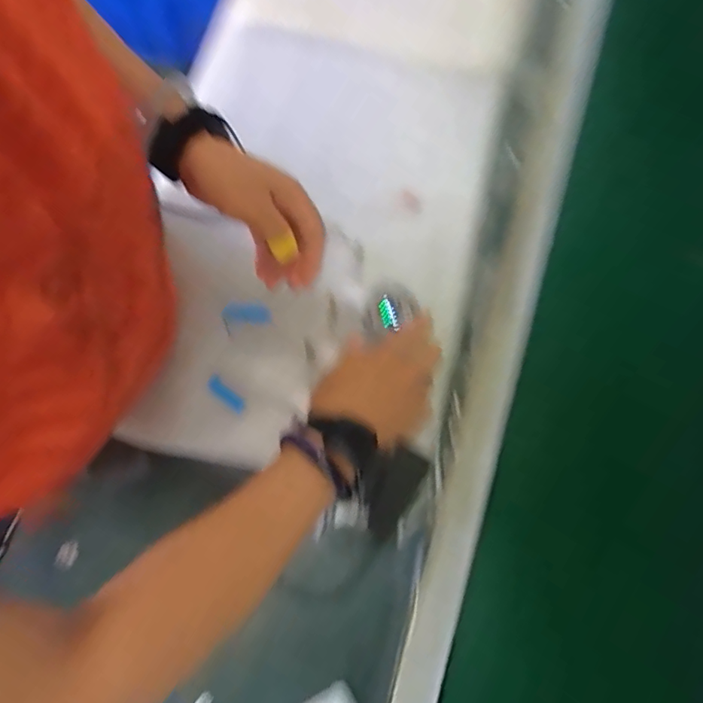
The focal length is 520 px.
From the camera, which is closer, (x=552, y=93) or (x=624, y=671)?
(x=552, y=93)

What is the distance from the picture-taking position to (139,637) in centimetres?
28.6

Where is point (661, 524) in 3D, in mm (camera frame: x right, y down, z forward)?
(442, 244, 787)

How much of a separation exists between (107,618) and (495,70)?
663 millimetres

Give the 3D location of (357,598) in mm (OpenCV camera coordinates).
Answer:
(4, 245, 538)

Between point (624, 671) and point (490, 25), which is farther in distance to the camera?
point (624, 671)

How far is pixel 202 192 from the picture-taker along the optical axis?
0.388 meters

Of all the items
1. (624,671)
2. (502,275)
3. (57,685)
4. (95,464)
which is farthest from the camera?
(624,671)

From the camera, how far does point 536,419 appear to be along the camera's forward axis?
2.736 ft

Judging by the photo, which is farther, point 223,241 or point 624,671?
point 624,671

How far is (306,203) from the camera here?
394mm

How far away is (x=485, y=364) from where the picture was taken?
0.558m

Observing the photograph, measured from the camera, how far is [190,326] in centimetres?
54.9

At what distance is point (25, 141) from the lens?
21.5cm

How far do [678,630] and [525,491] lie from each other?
0.254 metres

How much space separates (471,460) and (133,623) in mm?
351

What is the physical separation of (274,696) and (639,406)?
0.596 meters

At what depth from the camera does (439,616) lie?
52.4cm

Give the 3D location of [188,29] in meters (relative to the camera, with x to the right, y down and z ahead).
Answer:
(-0.232, -0.458, 0.691)

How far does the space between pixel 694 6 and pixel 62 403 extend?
903 mm

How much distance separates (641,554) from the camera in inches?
31.46

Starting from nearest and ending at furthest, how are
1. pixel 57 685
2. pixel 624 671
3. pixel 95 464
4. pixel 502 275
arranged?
pixel 57 685 → pixel 95 464 → pixel 502 275 → pixel 624 671

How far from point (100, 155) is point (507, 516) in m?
0.803
